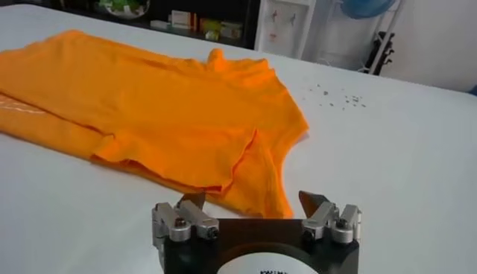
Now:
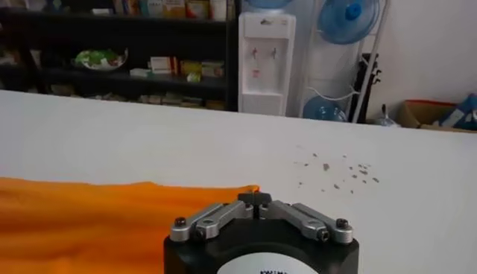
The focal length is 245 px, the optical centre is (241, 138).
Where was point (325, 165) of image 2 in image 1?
[325, 92]
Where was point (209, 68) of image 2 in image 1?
[228, 28]
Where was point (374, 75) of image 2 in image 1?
[386, 55]
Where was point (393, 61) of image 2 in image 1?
[407, 44]
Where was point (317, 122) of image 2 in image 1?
[324, 66]
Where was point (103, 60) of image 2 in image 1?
[126, 7]
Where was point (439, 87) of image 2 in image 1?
[448, 76]
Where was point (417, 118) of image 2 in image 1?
hidden
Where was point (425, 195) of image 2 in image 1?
[398, 119]
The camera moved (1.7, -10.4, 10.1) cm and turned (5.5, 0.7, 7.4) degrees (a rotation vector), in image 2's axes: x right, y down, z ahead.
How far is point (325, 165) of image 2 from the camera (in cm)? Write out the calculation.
Match in image 1: (325, 92)
Lens distortion: small
Without the rotation = (325, 92) rotated by (-5.5, -0.7, -7.4) degrees = (315, 106)
Parallax in y = 106 − 165 = -59 px
Pixels from centre = 106 − 138 = -32 px
Depth = (focal length × move down − pixels from centre × move ahead) ÷ parallax = (245 × (-10.4) − (-32) × 10.1) ÷ (-59) = (-2548 − (-323.2)) ÷ (-59) = -2224.8 ÷ (-59) = 37.7 cm
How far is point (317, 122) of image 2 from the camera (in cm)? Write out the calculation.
Match in image 1: (324, 66)
Lens distortion: small
Without the rotation = (324, 66) rotated by (-5.5, -0.7, -7.4) degrees = (310, 82)
Parallax in y = 82 − 122 = -40 px
Pixels from centre = 82 − 138 = -56 px
Depth = (focal length × move down − pixels from centre × move ahead) ÷ parallax = (245 × (-10.4) − (-56) × 10.1) ÷ (-40) = (-2548 − (-565.6)) ÷ (-40) = -1982.4 ÷ (-40) = 49.6 cm
